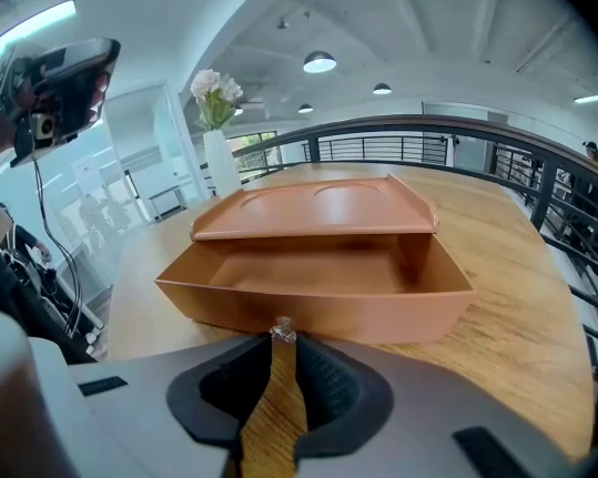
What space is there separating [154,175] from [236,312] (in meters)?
4.90

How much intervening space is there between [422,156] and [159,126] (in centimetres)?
800.0

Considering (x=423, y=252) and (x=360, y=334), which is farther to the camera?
(x=423, y=252)

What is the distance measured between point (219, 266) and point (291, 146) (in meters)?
7.04

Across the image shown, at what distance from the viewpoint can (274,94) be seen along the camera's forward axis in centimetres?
500.3

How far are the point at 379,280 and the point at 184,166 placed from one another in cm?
359.1

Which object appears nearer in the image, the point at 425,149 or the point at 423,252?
the point at 423,252

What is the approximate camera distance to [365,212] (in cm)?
15.6

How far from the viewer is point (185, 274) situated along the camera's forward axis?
6.35 inches

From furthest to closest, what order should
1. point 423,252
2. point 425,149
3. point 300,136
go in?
point 425,149 > point 300,136 > point 423,252

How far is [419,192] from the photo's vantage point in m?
0.39

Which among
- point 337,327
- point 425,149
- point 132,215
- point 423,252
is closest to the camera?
point 337,327

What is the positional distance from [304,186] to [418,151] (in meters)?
7.51

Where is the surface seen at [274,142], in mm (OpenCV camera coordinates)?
(-191, -809, 1293)

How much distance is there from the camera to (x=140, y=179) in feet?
9.60

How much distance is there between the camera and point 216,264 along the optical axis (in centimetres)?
21.0

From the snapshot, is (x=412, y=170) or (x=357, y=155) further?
(x=357, y=155)

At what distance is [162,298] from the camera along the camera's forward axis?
19.3 centimetres

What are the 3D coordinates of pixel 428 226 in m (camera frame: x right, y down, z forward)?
(0.119, -0.012, 0.135)

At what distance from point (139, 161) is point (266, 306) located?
491.0 centimetres

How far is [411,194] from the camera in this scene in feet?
0.52

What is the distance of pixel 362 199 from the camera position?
183 mm

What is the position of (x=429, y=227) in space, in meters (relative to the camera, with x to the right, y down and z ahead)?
(0.120, -0.011, 0.135)
